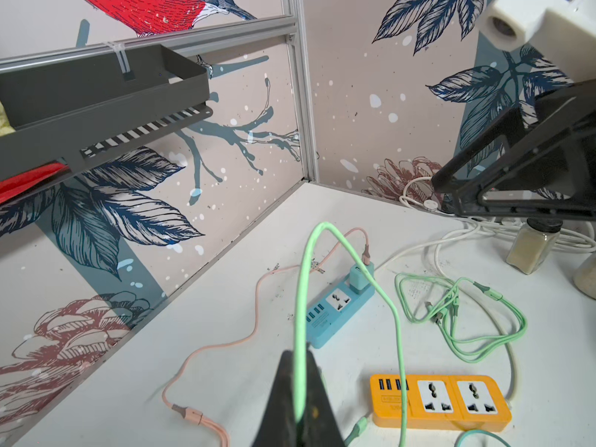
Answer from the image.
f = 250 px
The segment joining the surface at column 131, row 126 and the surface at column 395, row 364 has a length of 18.7 inches.
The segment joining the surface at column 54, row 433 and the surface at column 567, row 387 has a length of 28.6 inches.
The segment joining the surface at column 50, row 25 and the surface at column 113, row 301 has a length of 16.7 inches.
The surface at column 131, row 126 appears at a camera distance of 11.7 inches.
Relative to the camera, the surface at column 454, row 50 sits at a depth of 19.6 inches.
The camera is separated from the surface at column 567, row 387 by 13.4 inches.
